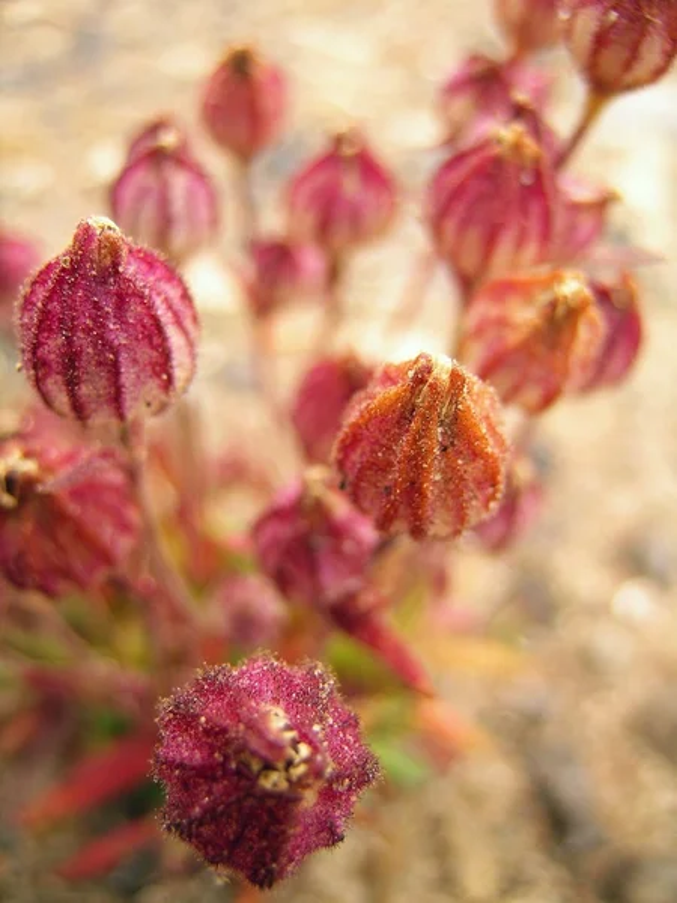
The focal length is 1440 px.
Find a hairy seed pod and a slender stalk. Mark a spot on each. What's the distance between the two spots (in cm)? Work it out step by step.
Hairy seed pod: pixel (261, 766), depth ≈ 7.3 cm
Slender stalk: pixel (157, 556), depth ≈ 10.2 cm
Gap across the image ≈ 1.2 cm
Depth gap = 10.2 - 7.3 = 2.9 cm
Total distance = sqrt(gap across the image^2 + depth gap^2) = sqrt(1.2^2 + 2.9^2) = 3.1 cm
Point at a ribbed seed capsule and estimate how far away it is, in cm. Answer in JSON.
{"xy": [107, 328], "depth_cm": 8.1}
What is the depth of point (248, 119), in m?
0.117
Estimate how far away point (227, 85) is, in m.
0.115
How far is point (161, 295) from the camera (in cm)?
8.3
